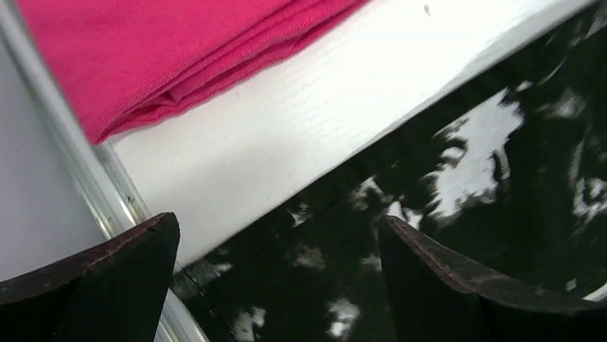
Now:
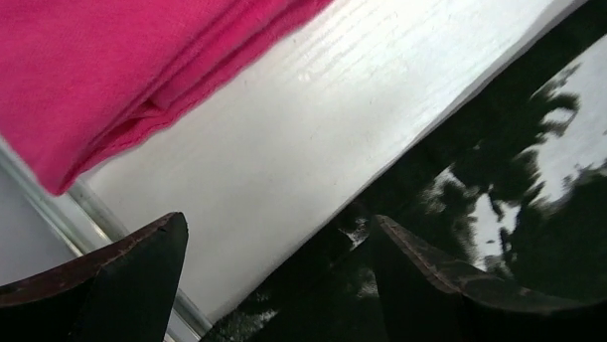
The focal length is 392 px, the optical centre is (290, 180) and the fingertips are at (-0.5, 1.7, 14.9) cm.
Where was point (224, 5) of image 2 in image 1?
[227, 39]
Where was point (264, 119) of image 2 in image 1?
[246, 121]
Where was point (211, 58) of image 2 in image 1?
[213, 71]
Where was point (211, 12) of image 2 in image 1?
[218, 42]
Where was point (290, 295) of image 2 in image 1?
[243, 254]
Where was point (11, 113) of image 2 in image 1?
[78, 84]
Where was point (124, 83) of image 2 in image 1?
[154, 76]
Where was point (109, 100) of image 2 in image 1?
[143, 86]
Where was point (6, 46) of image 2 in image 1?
[86, 42]
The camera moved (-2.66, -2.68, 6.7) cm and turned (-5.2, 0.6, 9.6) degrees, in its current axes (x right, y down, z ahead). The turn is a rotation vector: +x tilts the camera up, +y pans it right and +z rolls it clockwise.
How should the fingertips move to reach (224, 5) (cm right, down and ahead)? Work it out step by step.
In image 1: (227, 39)
Lens distortion: small
With the camera's turn undone = (227, 39) rotated by (5.2, -0.6, -9.6) degrees = (194, 11)
Disparity in x = 194 - 224 = -30 px
Pixels from centre = 194 - 290 = -96 px
Depth = (focal length * move right - pixels from centre * move ahead) / disparity = (392 * (-2.66) - (-96) * 6.7) / (-30) = (-1042.72 - (-643.2)) / (-30) = -399.52 / (-30) = 13.3 cm
Right of the camera = (x - centre x) * depth / focal length = (224 - 290) * 13.3 / 392 = -2.2 cm
Down from the camera = (y - centre y) * depth / focal length = (5 - 180) * 13.3 / 392 = -5.9 cm
Offset = (right, down, depth) - fingertips = (-2.2, -5.9, 13.3) - (-0.5, 1.7, 14.9) = (-1.7, -7.6, -1.6) cm
Between the fingers? no
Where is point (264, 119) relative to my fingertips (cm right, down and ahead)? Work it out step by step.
In image 1: (246, 121)
Lens distortion: small
With the camera's turn undone = (246, 121) rotated by (5.2, -0.6, -9.6) degrees = (229, 93)
Disparity in x = 229 - 264 = -35 px
Pixels from centre = 229 - 290 = -61 px
Depth = (focal length * move right - pixels from centre * move ahead) / disparity = (392 * (-2.66) - (-61) * 6.7) / (-35) = (-1042.72 - (-408.7)) / (-35) = -634.02 / (-35) = 18.1 cm
Right of the camera = (x - centre x) * depth / focal length = (264 - 290) * 18.1 / 392 = -1.2 cm
Down from the camera = (y - centre y) * depth / focal length = (119 - 180) * 18.1 / 392 = -2.8 cm
Offset = (right, down, depth) - fingertips = (-1.2, -2.8, 18.1) - (-0.5, 1.7, 14.9) = (-0.7, -4.5, 3.2) cm
Between the fingers? no
